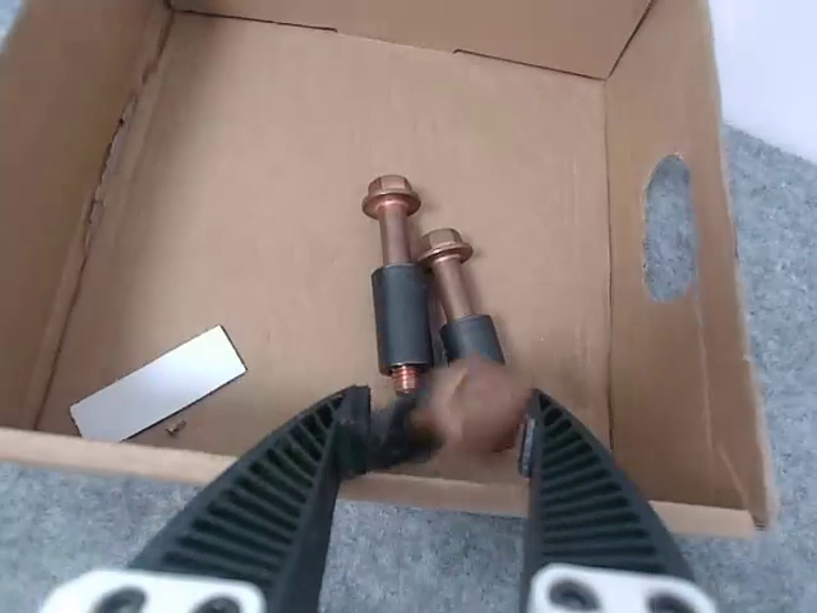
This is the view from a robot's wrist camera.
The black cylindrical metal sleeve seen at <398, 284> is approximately 1.7cm in width.
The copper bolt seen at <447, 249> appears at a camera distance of 19.4cm.
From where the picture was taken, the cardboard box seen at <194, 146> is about 21.2cm away.
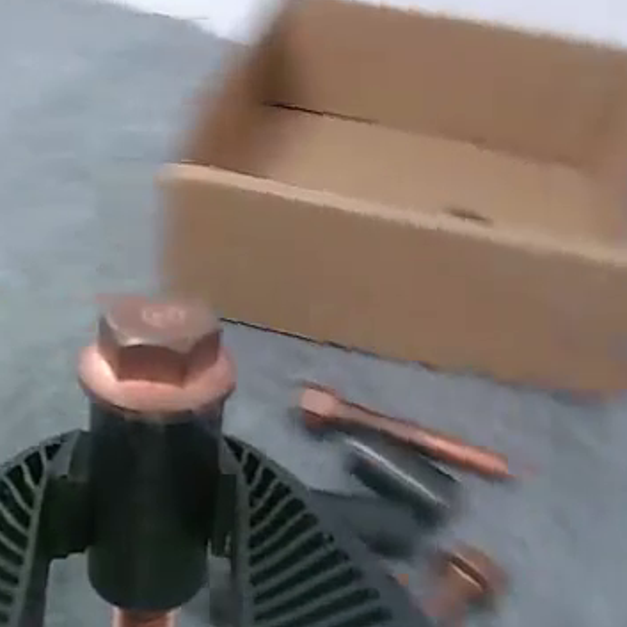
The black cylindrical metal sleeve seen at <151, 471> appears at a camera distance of 11.1cm.
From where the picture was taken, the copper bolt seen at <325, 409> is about 28.4cm away.
